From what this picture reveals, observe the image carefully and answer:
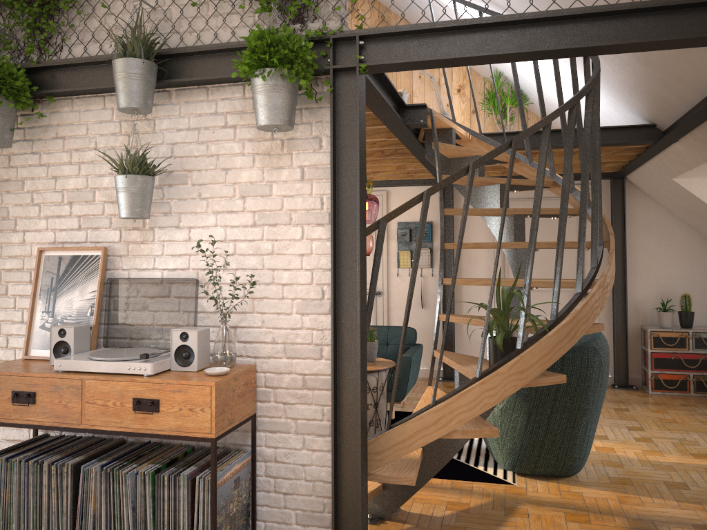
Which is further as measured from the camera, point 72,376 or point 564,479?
point 564,479

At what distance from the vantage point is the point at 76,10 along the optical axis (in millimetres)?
3291

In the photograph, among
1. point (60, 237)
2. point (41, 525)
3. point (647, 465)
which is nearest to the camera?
point (41, 525)

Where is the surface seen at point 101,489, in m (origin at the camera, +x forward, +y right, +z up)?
(2.67, -1.10, -1.10)

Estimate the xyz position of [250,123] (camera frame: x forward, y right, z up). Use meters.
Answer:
(3.02, -0.51, 0.57)

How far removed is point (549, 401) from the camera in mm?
3934

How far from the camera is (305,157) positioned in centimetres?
295

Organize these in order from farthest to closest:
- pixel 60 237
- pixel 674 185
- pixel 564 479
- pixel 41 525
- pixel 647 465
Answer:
pixel 674 185, pixel 647 465, pixel 564 479, pixel 60 237, pixel 41 525

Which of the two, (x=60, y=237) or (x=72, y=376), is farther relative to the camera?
(x=60, y=237)

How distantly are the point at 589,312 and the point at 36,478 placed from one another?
276 cm

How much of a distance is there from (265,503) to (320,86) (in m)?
2.02

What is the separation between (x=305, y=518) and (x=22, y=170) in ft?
7.77

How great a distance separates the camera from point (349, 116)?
112 inches

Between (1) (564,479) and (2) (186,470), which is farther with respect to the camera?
(1) (564,479)

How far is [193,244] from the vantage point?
121 inches

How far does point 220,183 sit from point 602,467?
327 cm

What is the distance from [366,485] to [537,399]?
159cm

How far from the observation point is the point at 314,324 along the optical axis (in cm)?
291

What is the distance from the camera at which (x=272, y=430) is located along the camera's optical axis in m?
2.95

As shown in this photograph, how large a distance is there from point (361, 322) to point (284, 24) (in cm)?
139

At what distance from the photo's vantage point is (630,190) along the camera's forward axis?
6.97m

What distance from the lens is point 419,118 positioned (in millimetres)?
4131

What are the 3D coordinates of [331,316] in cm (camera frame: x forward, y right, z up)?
(279, -10, -35)
